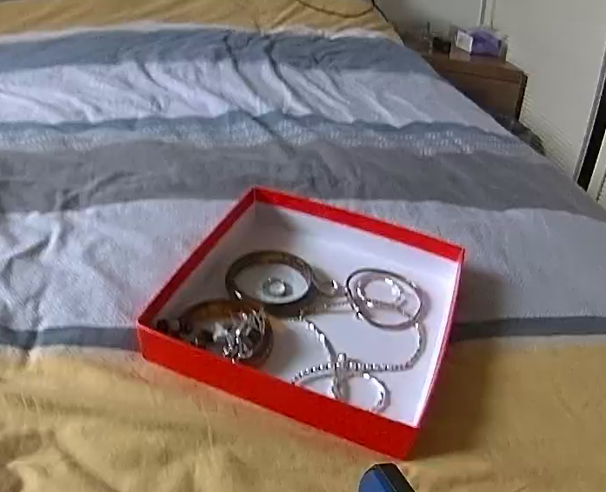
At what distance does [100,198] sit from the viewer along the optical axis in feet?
1.78

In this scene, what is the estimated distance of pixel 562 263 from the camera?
1.726 ft

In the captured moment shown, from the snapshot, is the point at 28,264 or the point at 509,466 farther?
the point at 28,264

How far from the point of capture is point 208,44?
3.815ft

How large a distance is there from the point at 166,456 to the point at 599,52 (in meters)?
1.63

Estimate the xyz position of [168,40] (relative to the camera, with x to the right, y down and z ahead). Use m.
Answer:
(-0.296, -0.500, 1.194)

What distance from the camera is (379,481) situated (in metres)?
0.11

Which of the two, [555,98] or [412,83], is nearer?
[412,83]

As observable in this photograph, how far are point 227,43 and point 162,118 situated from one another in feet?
1.78

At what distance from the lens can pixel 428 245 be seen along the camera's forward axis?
473 mm

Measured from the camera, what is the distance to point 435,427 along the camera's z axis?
1.132ft

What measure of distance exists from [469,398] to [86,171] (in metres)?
0.48

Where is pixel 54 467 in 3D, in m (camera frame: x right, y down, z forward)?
(-0.150, 0.136, 0.284)

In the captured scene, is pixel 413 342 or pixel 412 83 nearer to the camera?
pixel 413 342

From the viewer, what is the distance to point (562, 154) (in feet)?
5.28

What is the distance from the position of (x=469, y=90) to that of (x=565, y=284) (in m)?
1.44

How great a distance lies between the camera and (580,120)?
1508 millimetres

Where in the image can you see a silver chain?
[346,370]
